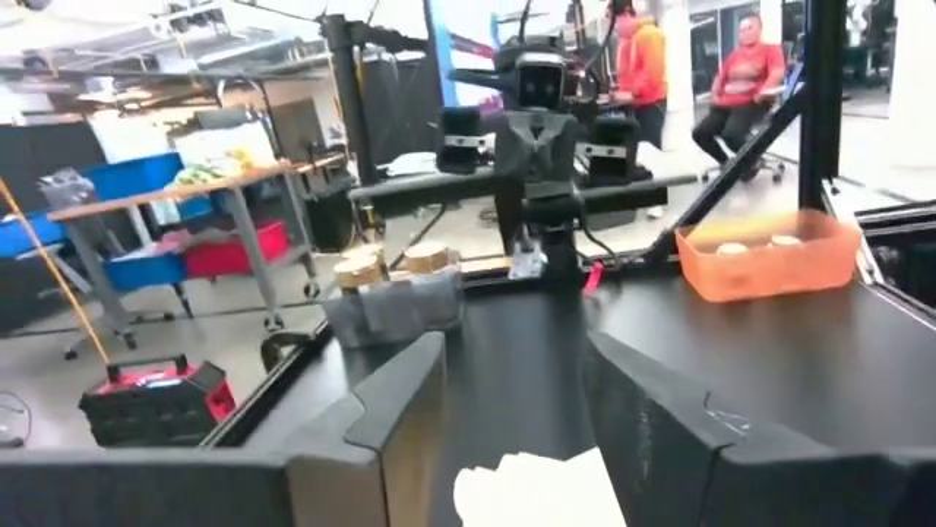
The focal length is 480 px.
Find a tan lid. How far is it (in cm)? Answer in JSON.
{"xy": [356, 270], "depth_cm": 64.2}
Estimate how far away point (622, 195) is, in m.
1.003
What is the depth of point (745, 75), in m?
3.329
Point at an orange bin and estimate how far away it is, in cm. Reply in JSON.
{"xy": [781, 268], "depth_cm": 56.6}
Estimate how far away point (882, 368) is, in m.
0.420
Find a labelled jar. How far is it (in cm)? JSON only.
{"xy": [433, 270], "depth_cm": 63.3}
